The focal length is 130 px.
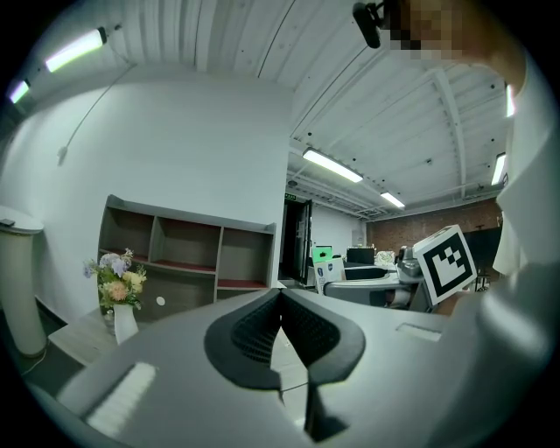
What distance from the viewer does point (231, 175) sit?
0.725 metres

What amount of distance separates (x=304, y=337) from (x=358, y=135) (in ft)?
7.699

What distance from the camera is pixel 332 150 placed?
2.013 m

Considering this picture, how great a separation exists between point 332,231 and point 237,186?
3886 mm

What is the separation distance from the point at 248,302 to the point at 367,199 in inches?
174.14

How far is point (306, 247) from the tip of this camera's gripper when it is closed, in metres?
3.291

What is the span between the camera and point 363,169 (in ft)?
7.657

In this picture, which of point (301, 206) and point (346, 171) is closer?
point (346, 171)

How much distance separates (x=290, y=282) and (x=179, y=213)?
3.486 metres

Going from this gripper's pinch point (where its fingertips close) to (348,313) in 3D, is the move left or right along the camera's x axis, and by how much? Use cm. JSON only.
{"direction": "right", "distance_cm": 3.2}

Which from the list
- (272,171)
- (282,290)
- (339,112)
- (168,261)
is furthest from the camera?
(339,112)

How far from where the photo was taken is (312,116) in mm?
1433

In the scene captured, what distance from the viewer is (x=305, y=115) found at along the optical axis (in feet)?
4.709

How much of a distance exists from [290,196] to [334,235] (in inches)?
81.15

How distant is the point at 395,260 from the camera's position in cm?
229.9

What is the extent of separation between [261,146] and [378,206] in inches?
172.01

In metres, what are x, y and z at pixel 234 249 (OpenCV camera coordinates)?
(-0.241, 0.138, 0.671)

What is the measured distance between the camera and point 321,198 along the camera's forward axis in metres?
3.831

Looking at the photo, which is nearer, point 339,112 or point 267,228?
point 267,228

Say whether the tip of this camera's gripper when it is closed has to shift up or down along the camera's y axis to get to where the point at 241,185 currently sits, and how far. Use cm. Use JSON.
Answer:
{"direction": "up", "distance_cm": 28.0}

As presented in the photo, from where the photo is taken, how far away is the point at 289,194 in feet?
10.158

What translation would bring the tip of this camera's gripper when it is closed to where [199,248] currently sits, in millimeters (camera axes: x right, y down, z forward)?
(-413, 71, 497)

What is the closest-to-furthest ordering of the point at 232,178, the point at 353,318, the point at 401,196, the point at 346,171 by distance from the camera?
the point at 353,318 < the point at 232,178 < the point at 346,171 < the point at 401,196

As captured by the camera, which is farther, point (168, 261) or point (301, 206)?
point (301, 206)

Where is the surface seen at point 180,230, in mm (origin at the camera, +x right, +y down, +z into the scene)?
(-501, 35, 578)

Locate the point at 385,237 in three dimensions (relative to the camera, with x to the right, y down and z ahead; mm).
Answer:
(3831, 503, 4029)

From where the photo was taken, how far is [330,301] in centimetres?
8.0
